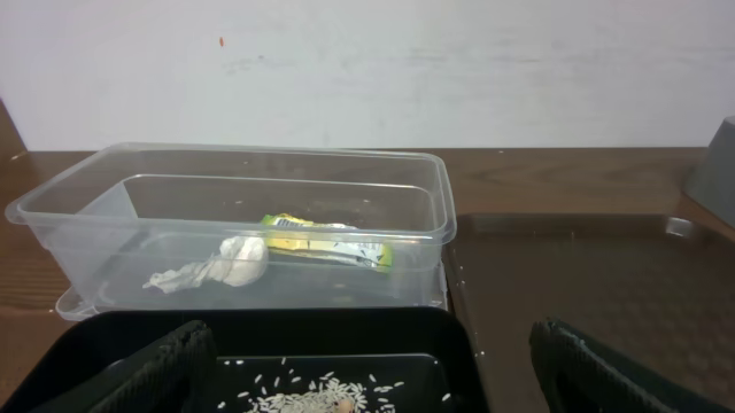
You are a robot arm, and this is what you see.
**Question:** How far is it, along the gripper's heading, from the fingertips to the black tray located at (402, 344)? In centimetres, please.
**Answer:** 13.2 cm

**Question:** The black tray located at (402, 344) - right of the hand or not? Reply YES or NO.
**Answer:** YES

